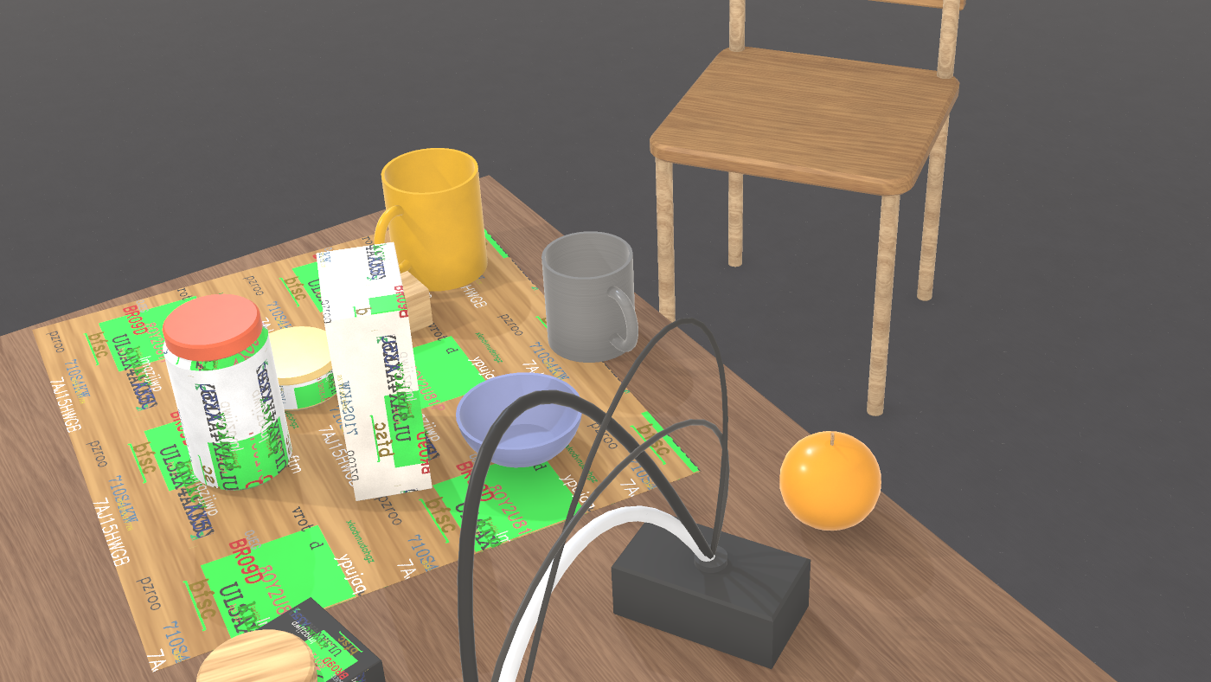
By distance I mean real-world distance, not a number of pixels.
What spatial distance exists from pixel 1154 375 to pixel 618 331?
5.427 ft

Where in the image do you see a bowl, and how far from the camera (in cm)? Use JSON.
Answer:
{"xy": [526, 432], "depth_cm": 125.7}

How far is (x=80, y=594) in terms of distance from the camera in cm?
112.7

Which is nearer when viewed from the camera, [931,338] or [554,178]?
[931,338]

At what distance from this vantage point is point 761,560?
105.6cm

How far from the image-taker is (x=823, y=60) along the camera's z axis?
2726 mm

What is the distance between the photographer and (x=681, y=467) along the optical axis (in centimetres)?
121.7

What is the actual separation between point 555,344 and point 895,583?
0.39 meters

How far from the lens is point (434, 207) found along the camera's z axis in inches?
54.92

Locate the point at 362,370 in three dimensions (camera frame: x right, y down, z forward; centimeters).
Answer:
(-18.1, 2.2, 113.2)

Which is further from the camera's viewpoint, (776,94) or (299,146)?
(299,146)

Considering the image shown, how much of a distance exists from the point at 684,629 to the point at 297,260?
2.088 feet

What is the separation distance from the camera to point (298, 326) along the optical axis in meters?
1.34

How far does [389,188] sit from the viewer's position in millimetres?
1401

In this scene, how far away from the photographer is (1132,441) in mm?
2535

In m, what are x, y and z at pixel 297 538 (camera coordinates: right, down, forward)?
(-0.235, 0.151, 1.167)

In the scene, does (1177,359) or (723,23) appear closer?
(1177,359)

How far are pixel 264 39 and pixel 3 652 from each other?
318.4 cm
